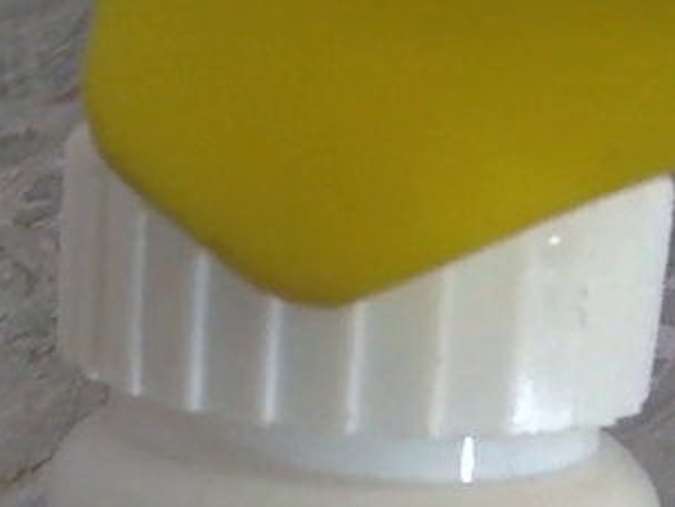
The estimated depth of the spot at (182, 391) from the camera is 5.1 cm.
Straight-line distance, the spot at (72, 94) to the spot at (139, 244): 43.8 cm.
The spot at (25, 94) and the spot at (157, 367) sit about 43.8 cm from each other.
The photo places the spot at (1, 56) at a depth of 47.9 cm.
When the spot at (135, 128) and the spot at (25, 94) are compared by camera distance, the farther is the spot at (25, 94).
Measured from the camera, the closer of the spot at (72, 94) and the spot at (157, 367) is the spot at (157, 367).
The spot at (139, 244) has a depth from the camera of 5.1 cm.
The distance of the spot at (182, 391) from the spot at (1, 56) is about 47.6 cm.
